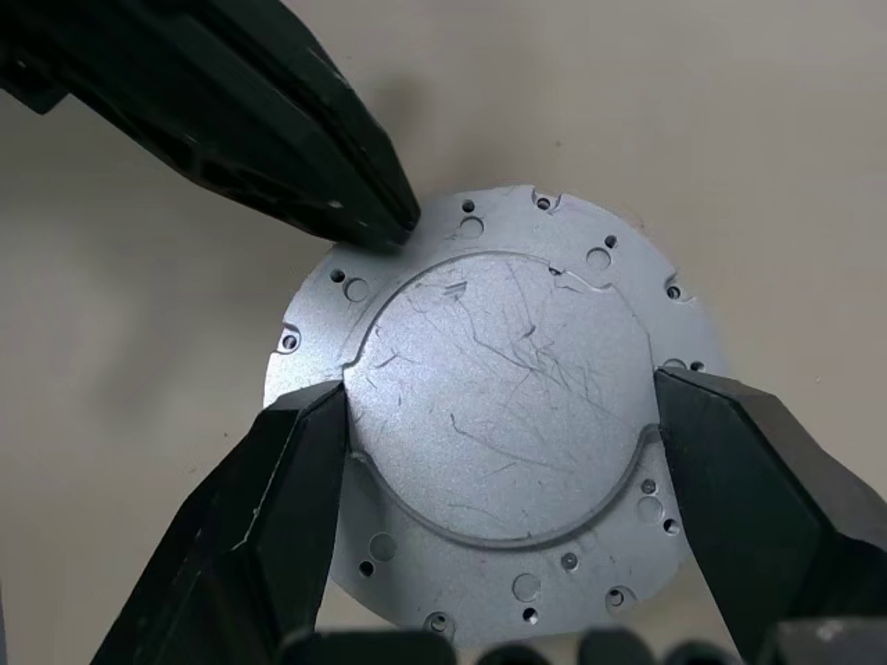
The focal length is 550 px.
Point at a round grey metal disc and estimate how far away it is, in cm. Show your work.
Location: (496, 347)
Edge pixels: (427, 207), (588, 625)
Span in the image = √((588 − 427)² + (625 − 207)²) = 448 px
Actual span ≈ 8.2 cm
Depth = focal length × actual span / span in the image = 550 × 8.2 / 448 = 10.1 cm
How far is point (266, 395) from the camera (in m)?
0.104
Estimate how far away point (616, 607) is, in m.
0.094
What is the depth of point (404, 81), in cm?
14.6
